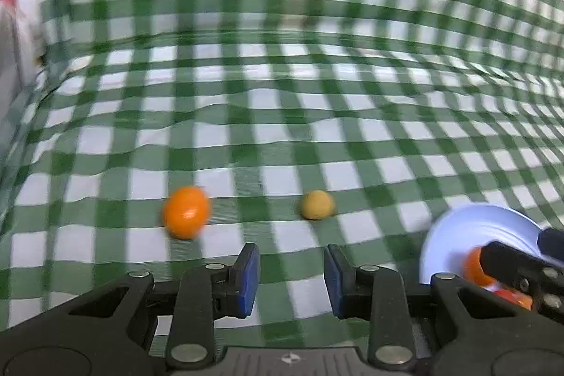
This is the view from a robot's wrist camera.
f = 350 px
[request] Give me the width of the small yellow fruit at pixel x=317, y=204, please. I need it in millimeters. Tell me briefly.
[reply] 32 millimeters wide.
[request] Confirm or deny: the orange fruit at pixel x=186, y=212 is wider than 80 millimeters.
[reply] no
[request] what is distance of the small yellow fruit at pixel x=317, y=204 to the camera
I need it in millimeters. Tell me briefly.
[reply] Close to 303 millimeters.
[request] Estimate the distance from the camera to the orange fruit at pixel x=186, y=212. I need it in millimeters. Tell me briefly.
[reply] 254 millimeters from the camera.
